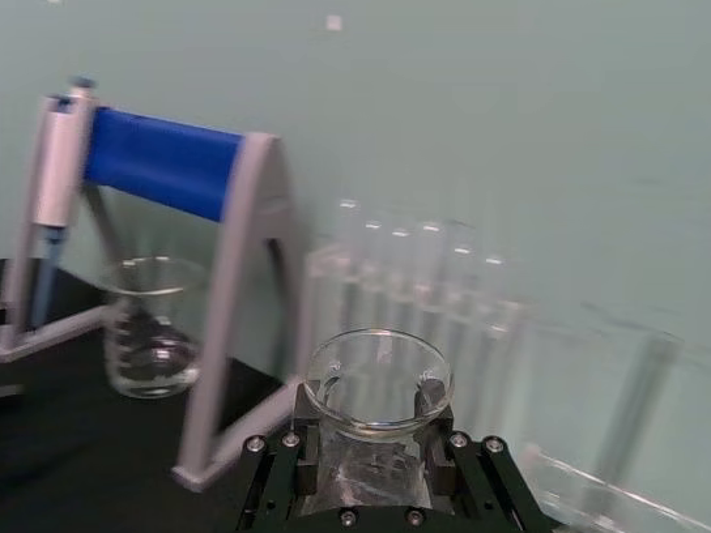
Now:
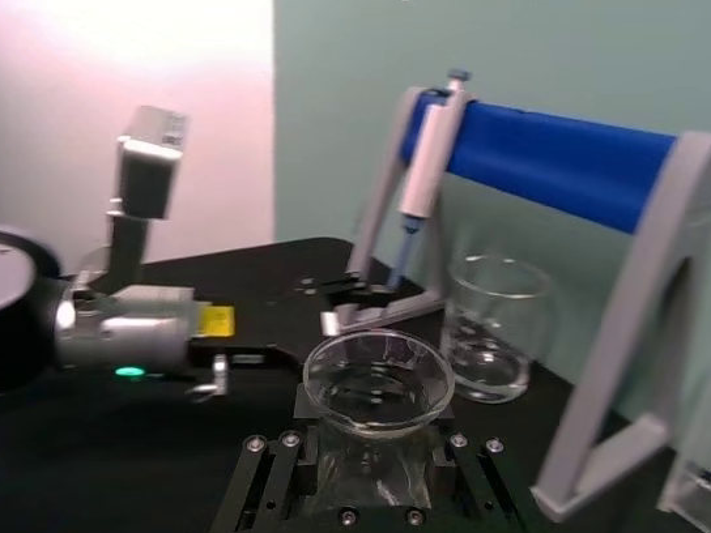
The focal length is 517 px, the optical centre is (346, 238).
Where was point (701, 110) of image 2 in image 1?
[290, 113]
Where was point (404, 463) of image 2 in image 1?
moved
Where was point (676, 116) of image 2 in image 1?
[276, 119]
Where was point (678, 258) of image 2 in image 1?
[260, 240]
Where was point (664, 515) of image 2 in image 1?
hidden
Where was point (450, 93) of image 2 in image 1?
[72, 100]
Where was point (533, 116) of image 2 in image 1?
[149, 122]
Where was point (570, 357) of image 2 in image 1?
[240, 339]
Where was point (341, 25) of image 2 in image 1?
out of view
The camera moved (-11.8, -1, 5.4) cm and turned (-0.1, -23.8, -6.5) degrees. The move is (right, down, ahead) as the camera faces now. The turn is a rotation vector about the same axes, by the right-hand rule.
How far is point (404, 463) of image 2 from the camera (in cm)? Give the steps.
Match in image 1: it moved, so can't triangulate
Depth ≈ 14.9 cm
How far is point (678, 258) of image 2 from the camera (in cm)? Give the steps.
Match in image 1: (260, 240)
Lens distortion: small
Corrected for the turn = (260, 240) rotated by (0.1, 23.8, 6.5) degrees = (478, 242)
Disparity in x = 478 − 678 = -200 px
Pixels from centre = 478 − 346 = 132 px
Depth = (focal length × move right − pixels from centre × move ahead) / disparity = (517 × (-11.8) − 132 × 5.4) / (-200) = (-6100.6 − 712.8) / (-200) = -6813.4 / (-200) = 34.1 cm
